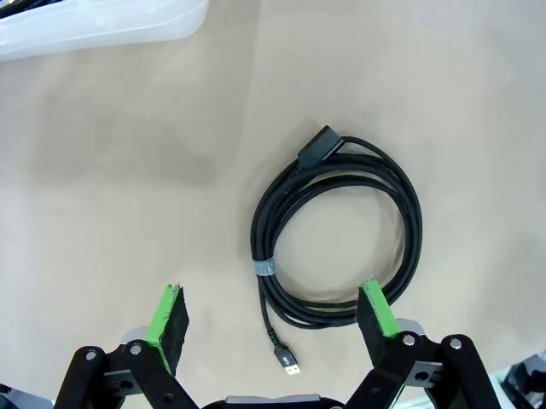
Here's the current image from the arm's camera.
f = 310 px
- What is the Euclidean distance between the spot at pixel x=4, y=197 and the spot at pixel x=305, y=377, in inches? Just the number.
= 13.1
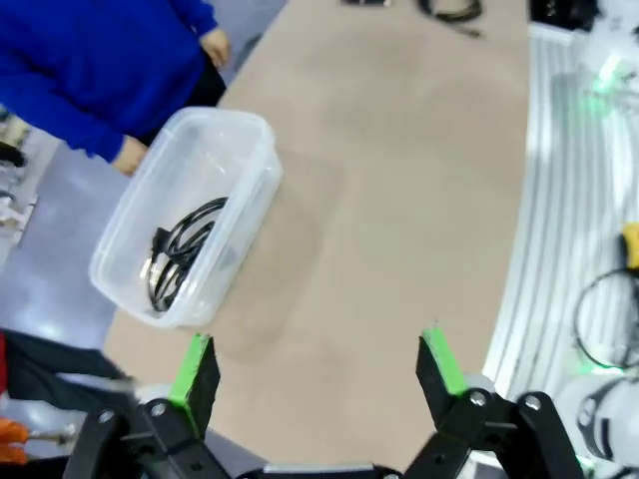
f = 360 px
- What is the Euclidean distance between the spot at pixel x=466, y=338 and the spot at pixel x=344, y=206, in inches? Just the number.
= 10.2
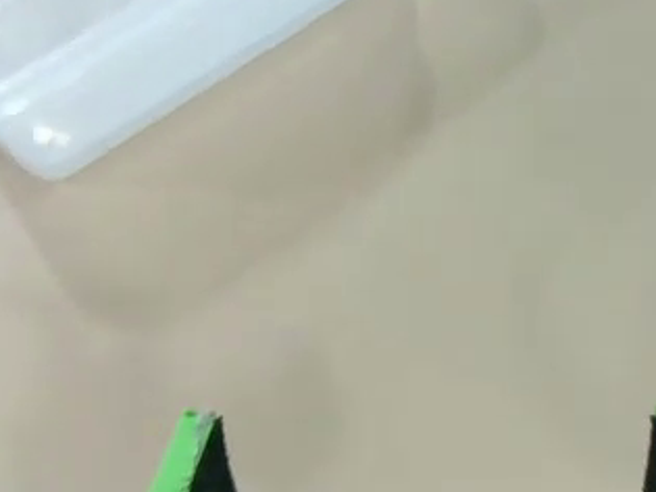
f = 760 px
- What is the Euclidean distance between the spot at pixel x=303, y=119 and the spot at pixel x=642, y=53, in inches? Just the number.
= 9.1
